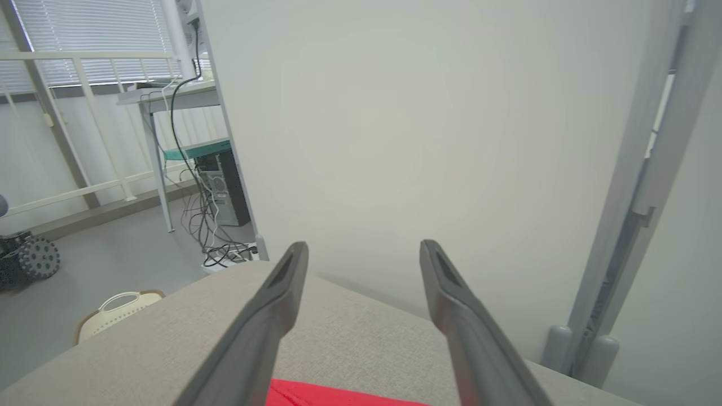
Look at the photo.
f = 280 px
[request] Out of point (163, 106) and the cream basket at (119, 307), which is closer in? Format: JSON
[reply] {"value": "cream basket at (119, 307)"}
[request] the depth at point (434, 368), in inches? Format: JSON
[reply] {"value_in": 14}
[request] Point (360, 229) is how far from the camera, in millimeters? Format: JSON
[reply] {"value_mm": 747}
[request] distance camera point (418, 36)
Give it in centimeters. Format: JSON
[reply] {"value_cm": 50}
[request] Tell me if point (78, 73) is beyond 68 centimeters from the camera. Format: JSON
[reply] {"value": true}
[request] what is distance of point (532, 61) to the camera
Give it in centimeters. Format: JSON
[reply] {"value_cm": 42}
